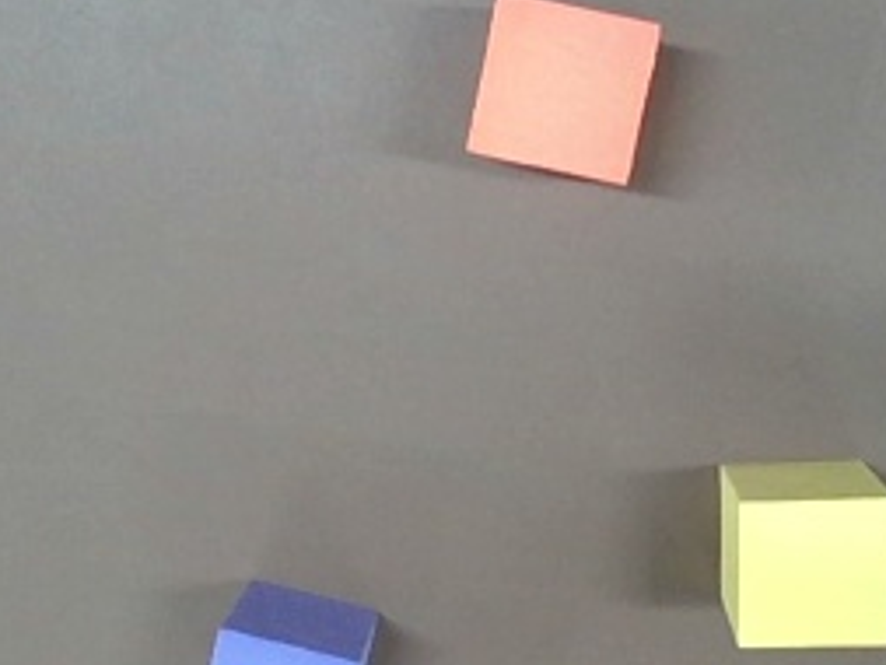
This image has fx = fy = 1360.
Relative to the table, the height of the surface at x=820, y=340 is 0 millimetres.
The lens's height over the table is 578 millimetres.
